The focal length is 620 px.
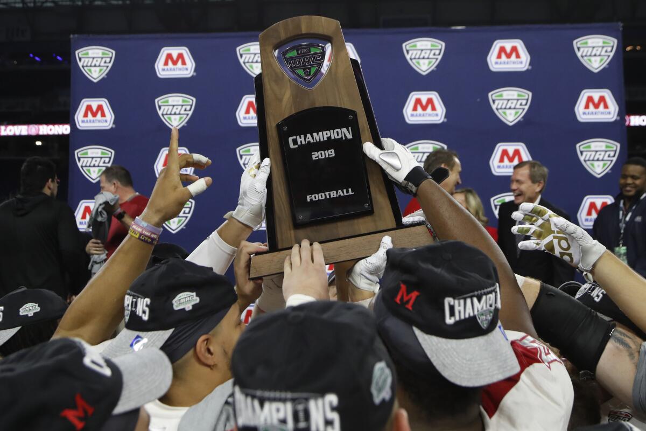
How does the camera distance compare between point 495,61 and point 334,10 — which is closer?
point 495,61

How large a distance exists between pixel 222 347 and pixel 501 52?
155 inches

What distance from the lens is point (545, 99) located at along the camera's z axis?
461 cm

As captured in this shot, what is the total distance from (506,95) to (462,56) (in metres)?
0.44

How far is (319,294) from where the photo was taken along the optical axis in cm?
133

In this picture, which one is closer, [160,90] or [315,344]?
[315,344]

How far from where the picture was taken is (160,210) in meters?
1.64

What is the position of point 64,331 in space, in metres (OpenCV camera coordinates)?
(-0.64, 0.29, 1.52)

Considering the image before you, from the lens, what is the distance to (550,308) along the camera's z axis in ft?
5.09

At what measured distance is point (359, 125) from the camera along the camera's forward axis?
1.89m

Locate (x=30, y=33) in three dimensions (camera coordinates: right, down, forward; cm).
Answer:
(-575, -358, 1210)

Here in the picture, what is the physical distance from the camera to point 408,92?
4621 mm

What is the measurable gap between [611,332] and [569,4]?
1010 cm

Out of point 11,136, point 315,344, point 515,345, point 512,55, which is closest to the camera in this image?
point 315,344

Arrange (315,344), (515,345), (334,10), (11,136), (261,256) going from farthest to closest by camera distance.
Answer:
1. (11,136)
2. (334,10)
3. (261,256)
4. (515,345)
5. (315,344)

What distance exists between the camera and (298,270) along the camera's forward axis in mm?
1479

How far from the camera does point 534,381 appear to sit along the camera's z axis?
1251mm

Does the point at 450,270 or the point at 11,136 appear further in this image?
the point at 11,136

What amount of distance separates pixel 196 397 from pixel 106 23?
1155 cm

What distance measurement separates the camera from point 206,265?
1849 mm

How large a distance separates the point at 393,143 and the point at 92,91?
3.52 metres

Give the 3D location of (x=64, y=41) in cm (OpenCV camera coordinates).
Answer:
(-505, -340, 1202)

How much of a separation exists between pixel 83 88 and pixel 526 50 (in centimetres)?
337
